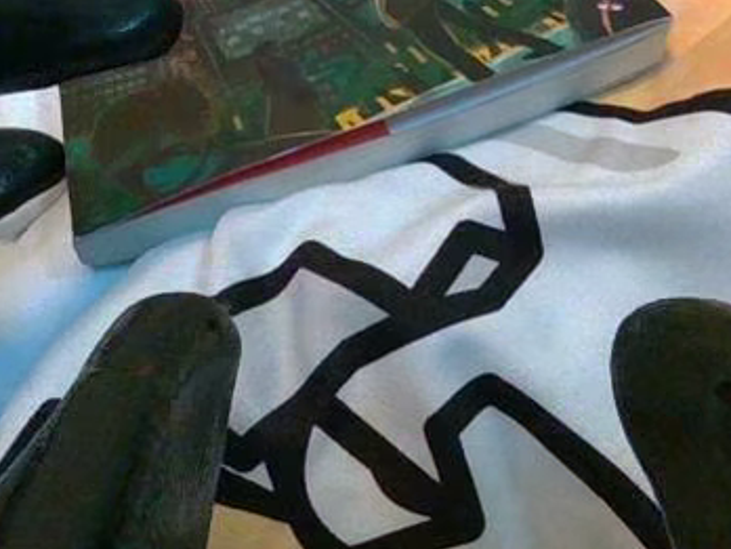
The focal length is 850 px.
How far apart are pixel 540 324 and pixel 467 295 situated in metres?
0.01

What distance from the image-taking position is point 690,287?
0.498 ft

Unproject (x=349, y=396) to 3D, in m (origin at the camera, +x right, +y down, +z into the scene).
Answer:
(-0.003, 0.022, 0.156)

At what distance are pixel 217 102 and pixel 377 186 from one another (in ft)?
0.17

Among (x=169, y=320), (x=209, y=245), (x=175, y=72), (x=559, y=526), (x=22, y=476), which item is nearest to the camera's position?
(x=22, y=476)

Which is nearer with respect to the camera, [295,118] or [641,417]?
[641,417]

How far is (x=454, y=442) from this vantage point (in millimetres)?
152

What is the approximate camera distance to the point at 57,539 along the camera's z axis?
0.198 ft

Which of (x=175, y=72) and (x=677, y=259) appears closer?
(x=677, y=259)

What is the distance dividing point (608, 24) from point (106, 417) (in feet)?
0.50

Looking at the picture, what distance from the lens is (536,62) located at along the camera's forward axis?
0.606 ft

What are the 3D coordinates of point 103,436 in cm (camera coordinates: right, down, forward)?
(-2.1, 1.3, 7.0)

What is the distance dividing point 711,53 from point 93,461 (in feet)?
0.51

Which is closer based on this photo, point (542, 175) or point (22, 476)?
point (22, 476)

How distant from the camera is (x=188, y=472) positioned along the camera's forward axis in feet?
0.27

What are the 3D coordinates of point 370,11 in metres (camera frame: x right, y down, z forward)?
(0.001, -0.065, 0.209)

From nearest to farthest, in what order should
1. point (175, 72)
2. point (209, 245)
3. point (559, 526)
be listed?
1. point (559, 526)
2. point (209, 245)
3. point (175, 72)

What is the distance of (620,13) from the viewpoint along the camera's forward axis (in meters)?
0.19

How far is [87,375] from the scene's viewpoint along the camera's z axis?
0.08 m

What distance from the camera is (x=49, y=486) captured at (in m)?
0.07

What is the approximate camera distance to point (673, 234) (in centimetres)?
15.5

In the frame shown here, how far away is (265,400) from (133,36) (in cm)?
7.2

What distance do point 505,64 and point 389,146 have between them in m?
0.03
